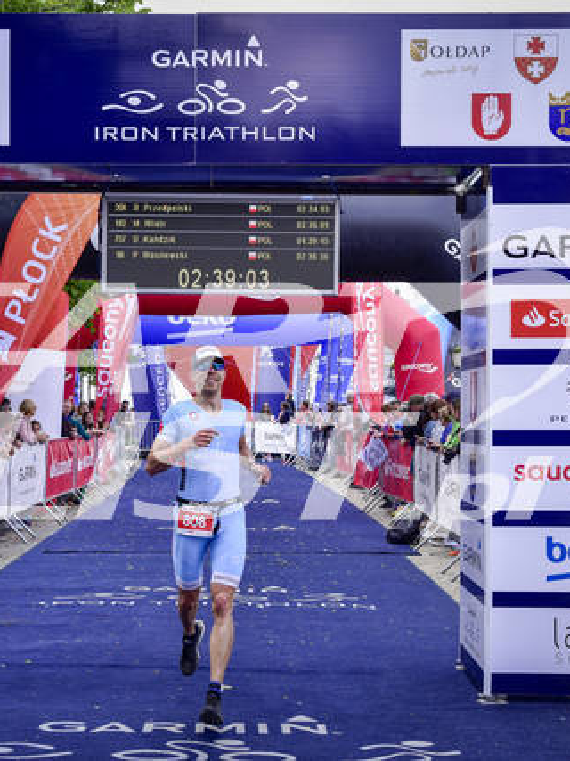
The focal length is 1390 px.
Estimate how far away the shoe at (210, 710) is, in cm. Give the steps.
Edge pixels: (216, 689), (209, 726)
Real size across the view ≈ 17.5 cm
Size in pixels = √((216 - 209)² + (726 - 689)²) = 38 px
Distance from the camera = focal length · real size / size in pixels = 1390 · 17.5 / 38 = 640.1 cm
